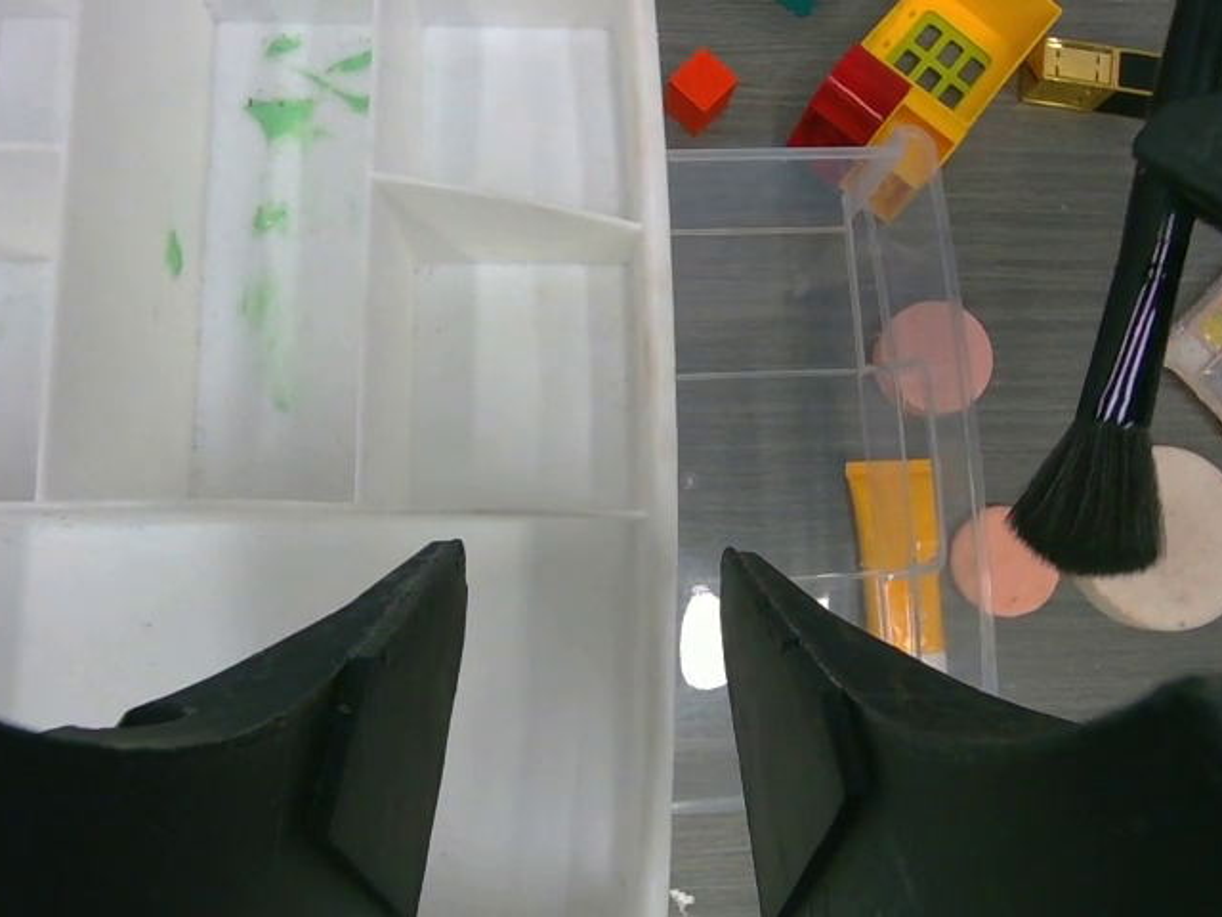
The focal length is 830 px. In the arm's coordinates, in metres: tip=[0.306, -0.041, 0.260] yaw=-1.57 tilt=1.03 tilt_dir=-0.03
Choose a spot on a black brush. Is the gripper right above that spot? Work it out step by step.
Black brush: pixel (1083, 516)
Going straight down, the gripper lands at: (584, 569)
Error right in the image ≈ 0.126 m
Error up in the image ≈ 0.014 m
Image right, in the arm's axes = (cos(yaw), sin(yaw)) = (cos(-1.57), sin(-1.57)) = (0.001, -1.000)
Image up, in the arm's axes = (-sin(yaw), cos(yaw)) = (1.000, 0.001)
Move = error right × image right + error up × image up = 0.126 × (0.001, -1.000) + 0.014 × (1.000, 0.001) = (0.014, -0.126) m
Goal = tip + move = (0.306, -0.041) + (0.014, -0.126) = (0.320, -0.167) m
Distance to move = √(0.014² + (-0.126)²) = 0.127 m
Lined up (within 0.02 m)? 0.127 ≥ 0.02, so no
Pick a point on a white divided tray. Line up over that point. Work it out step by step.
White divided tray: pixel (235, 247)
Going straight down, the gripper lands at: (584, 569)
Error right in the image ≈ -0.084 m
Error up in the image ≈ 0.076 m
Image right, in the arm's axes = (cos(yaw), sin(yaw)) = (cos(-1.57), sin(-1.57)) = (0.001, -1.000)
Image up, in the arm's axes = (-sin(yaw), cos(yaw)) = (1.000, 0.001)
Move = error right × image right + error up × image up = -0.084 × (0.001, -1.000) + 0.076 × (1.000, 0.001) = (0.076, 0.084) m
Goal = tip + move = (0.306, -0.041) + (0.076, 0.084) = (0.382, 0.043) m
Distance to move = √(0.076² + 0.084²) = 0.113 m
Already lined up (within 0.02 m)? 0.113 ≥ 0.02, so no
